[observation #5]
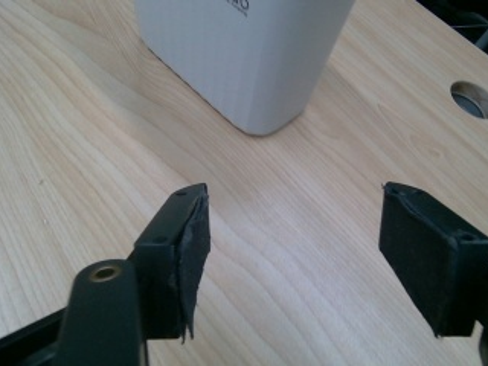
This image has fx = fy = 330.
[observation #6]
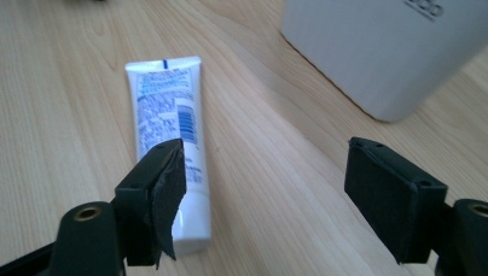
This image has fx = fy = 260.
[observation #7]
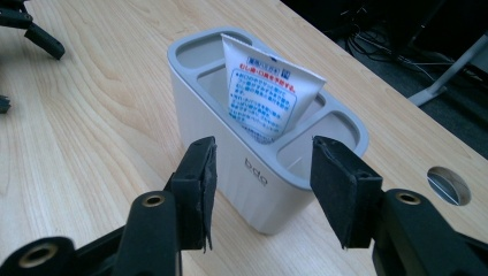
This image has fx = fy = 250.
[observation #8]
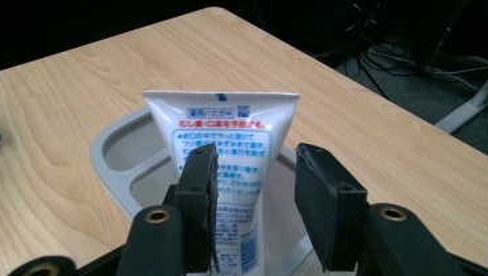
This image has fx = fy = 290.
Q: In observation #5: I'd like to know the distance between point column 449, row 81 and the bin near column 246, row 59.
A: 243 mm
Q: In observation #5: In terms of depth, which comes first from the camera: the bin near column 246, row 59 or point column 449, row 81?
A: the bin near column 246, row 59
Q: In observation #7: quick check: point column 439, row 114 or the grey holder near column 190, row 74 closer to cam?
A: the grey holder near column 190, row 74
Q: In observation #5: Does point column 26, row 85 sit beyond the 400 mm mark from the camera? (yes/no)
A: no
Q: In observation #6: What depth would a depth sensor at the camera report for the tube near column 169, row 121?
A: 171 mm
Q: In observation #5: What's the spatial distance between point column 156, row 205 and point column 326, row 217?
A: 109 mm
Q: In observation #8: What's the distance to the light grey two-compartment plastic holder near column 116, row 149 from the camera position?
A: 153 mm
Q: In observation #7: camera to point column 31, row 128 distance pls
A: 258 mm
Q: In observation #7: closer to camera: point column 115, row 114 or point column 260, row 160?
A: point column 260, row 160
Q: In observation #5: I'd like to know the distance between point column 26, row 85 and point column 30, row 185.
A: 80 mm
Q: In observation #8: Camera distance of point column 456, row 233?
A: 244 mm
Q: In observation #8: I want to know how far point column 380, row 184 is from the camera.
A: 277 mm
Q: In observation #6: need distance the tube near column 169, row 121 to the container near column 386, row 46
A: 149 mm
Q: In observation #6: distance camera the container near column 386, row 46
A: 168 mm
